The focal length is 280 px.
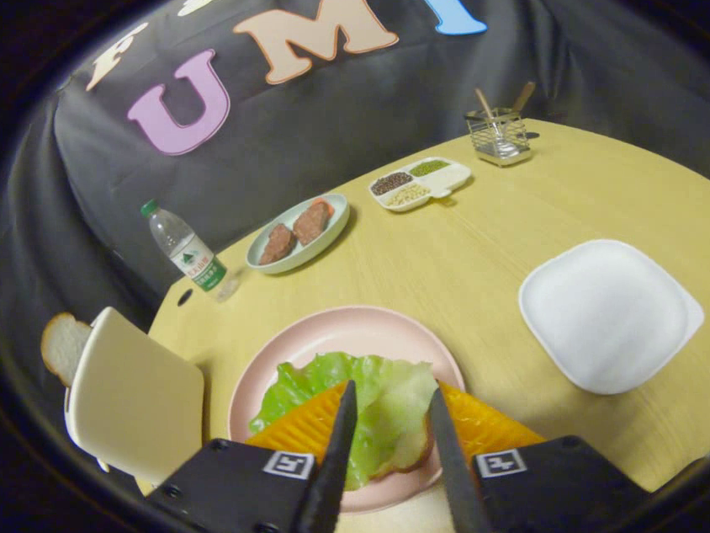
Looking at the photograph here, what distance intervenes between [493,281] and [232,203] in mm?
728

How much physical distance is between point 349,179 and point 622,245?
0.675 m

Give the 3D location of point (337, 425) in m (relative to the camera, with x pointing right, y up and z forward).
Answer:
(-0.010, -0.075, 0.097)

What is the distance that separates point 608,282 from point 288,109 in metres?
0.756

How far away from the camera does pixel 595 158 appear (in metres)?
0.308

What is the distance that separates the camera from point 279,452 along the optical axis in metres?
0.069

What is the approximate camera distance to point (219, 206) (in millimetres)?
724

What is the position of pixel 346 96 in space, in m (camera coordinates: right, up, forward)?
(-0.044, 0.502, 0.586)

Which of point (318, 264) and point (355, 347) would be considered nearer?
point (355, 347)

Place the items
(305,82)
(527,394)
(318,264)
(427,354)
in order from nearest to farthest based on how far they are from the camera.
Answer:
1. (527,394)
2. (427,354)
3. (318,264)
4. (305,82)

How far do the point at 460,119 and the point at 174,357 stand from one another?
86.4 centimetres

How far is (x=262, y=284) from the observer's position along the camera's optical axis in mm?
432

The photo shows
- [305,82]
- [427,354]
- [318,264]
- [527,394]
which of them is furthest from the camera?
[305,82]

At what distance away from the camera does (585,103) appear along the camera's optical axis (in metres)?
0.505

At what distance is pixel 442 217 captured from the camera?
361mm

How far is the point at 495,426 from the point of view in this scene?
8.2cm

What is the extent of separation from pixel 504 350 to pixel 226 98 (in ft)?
2.705

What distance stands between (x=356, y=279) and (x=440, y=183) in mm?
231

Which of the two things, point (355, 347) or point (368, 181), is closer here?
point (355, 347)

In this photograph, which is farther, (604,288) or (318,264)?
(318,264)

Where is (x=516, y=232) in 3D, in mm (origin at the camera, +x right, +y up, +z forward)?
(178, 45, 269)

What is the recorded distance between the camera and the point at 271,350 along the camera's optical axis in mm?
249

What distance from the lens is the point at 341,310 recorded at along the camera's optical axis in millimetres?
244
